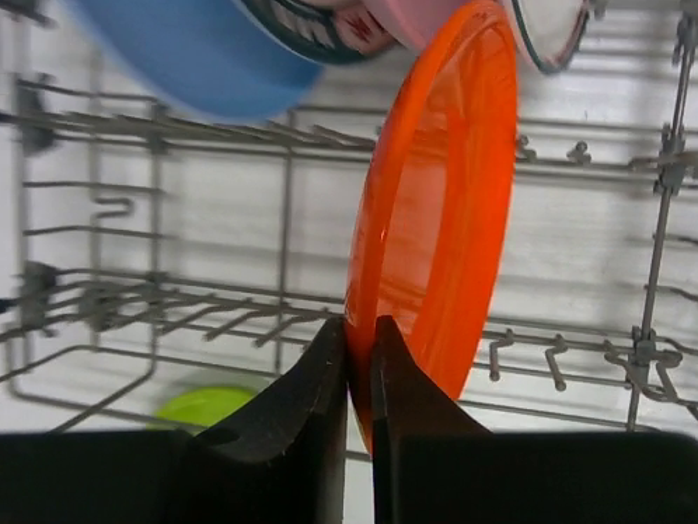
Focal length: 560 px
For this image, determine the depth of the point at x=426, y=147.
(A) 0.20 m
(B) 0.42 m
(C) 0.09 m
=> (A)
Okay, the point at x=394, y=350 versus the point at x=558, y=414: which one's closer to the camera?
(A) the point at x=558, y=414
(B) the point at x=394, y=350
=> (B)
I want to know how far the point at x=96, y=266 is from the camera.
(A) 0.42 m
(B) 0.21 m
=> (A)
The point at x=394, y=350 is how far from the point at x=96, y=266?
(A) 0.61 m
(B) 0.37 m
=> (B)
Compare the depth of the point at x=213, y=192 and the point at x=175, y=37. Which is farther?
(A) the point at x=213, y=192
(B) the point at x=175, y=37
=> (A)
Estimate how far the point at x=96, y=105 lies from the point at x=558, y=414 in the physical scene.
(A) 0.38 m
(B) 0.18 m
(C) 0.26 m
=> (A)
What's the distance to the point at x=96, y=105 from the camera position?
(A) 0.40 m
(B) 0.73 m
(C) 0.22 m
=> (A)
